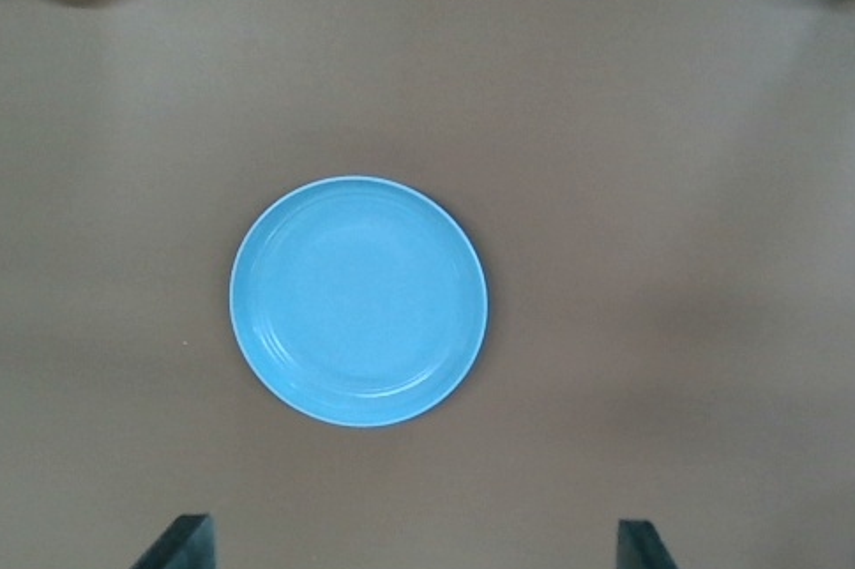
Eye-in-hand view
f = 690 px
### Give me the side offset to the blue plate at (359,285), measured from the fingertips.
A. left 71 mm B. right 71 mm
A

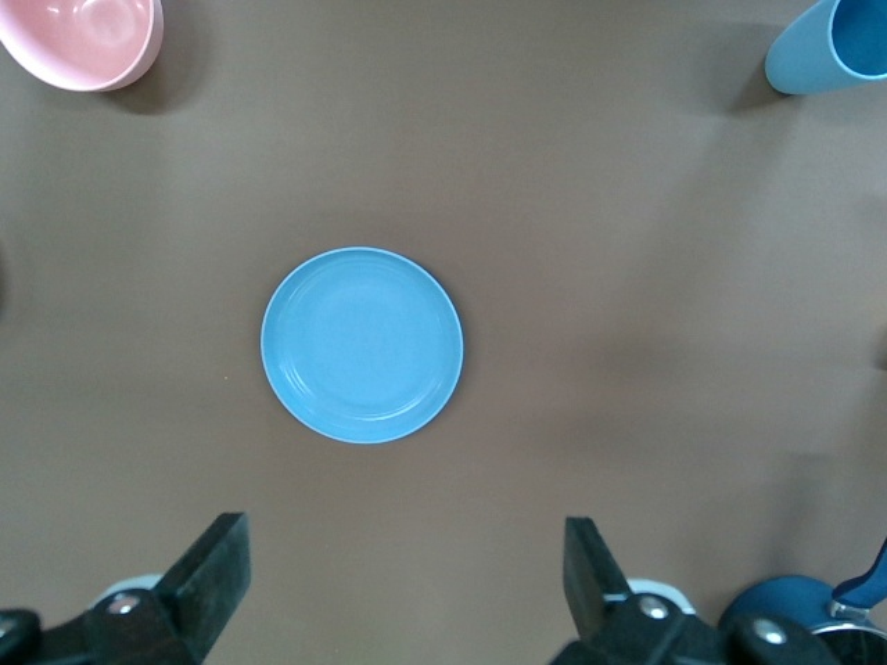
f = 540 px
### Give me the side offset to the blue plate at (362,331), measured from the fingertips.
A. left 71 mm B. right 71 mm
A

